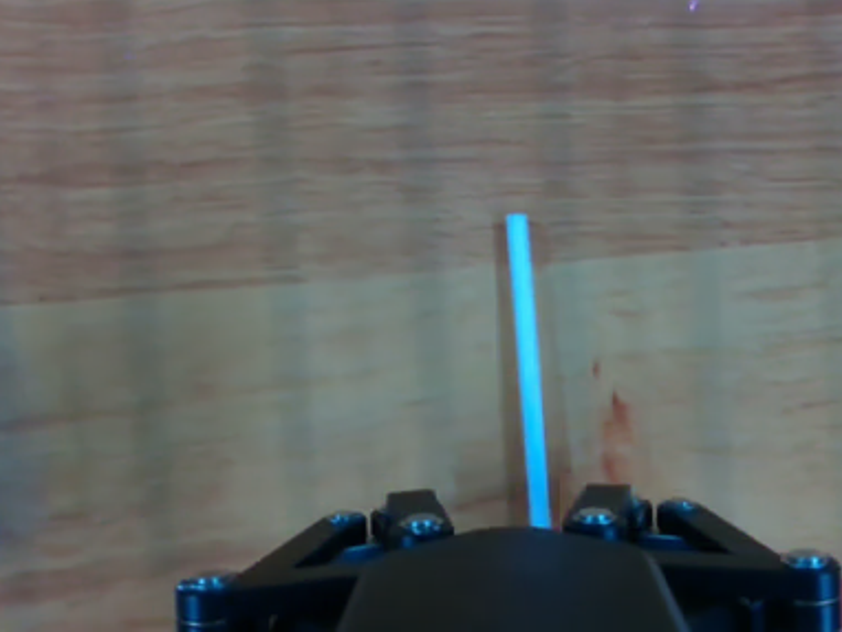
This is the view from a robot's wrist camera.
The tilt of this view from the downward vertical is 7 deg.
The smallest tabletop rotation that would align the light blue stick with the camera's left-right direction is 85 deg.
